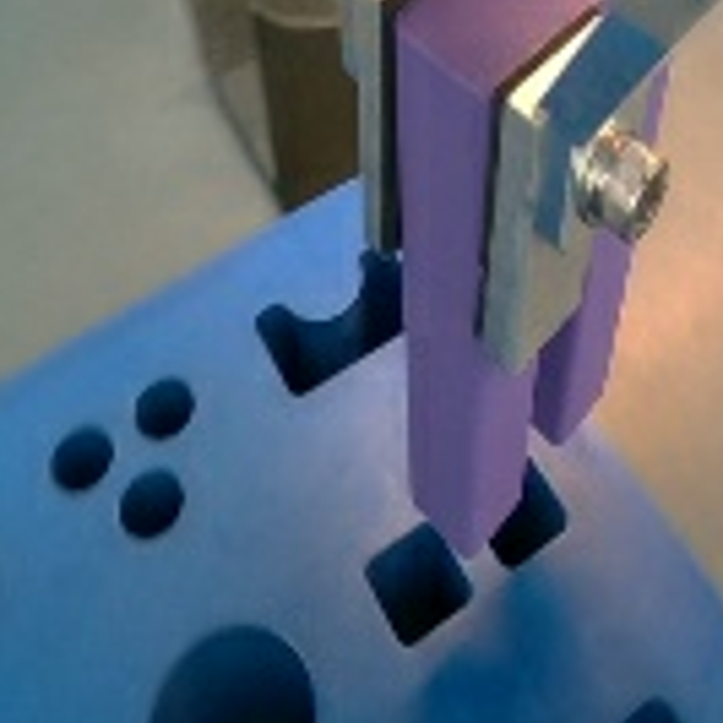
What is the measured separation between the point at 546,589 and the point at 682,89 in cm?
25.0

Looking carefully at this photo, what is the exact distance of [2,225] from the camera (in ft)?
1.269

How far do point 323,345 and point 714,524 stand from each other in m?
0.143

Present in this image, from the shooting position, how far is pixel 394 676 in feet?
0.710

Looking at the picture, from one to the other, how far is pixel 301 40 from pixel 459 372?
209mm

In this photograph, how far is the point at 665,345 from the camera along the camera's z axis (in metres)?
0.327

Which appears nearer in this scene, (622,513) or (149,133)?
(622,513)

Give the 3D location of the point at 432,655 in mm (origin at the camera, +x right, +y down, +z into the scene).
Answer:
(19, 58, 219)

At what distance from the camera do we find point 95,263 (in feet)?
1.216

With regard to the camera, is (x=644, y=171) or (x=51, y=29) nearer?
(x=644, y=171)

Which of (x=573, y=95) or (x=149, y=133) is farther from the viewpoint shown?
(x=149, y=133)

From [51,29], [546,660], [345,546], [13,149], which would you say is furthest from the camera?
[51,29]

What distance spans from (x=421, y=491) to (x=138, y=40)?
32.3cm

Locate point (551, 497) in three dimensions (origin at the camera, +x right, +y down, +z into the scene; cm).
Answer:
(5.5, 3.0, 24.2)

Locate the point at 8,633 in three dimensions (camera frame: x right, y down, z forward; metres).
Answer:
(-0.095, 0.055, 0.231)

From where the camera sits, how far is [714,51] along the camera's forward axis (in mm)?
415

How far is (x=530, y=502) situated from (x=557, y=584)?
31mm

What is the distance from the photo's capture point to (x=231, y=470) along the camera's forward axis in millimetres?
252

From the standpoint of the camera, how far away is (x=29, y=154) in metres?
0.410

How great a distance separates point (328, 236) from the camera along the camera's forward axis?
0.298 meters

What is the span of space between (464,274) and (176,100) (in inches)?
12.29

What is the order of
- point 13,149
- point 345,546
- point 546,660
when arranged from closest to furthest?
point 546,660 < point 345,546 < point 13,149

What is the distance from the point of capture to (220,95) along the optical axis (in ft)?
1.378
